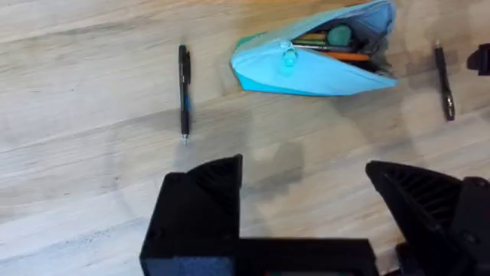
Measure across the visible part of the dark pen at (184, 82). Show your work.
Actual span ≈ 13.6 cm
Edges: (184, 45), (184, 140)
Span in the image = 140 − 45 = 95 px
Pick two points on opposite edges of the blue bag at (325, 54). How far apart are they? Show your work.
Actual span ≈ 23.1 cm
Edges: (235, 73), (386, 42)
Span in the image = √((386 − 235)² + (73 − 42)²) = 154 px
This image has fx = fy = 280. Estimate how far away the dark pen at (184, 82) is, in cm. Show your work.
Depth = focal length × actual span / span in the image = 280 × 13.6 / 95 = 40.1 cm
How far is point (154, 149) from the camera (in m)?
0.403
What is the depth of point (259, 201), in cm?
43.3
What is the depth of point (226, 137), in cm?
42.2
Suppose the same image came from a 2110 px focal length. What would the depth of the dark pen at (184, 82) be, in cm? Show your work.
Depth = focal length × actual span / span in the image = 2110 × 13.6 / 95 = 302.1 cm
